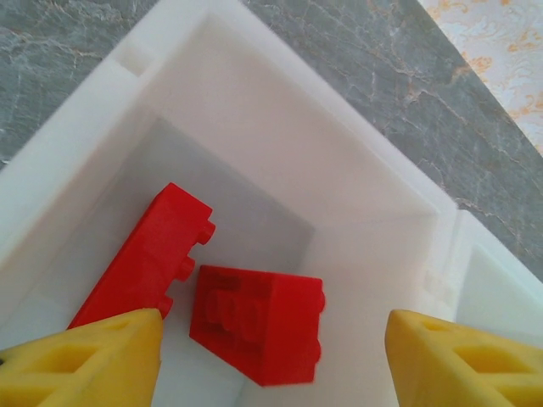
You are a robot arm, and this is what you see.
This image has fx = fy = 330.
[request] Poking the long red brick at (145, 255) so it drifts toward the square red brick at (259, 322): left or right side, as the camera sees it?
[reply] Left
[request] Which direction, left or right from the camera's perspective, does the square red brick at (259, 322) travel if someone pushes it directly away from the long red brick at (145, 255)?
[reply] Right
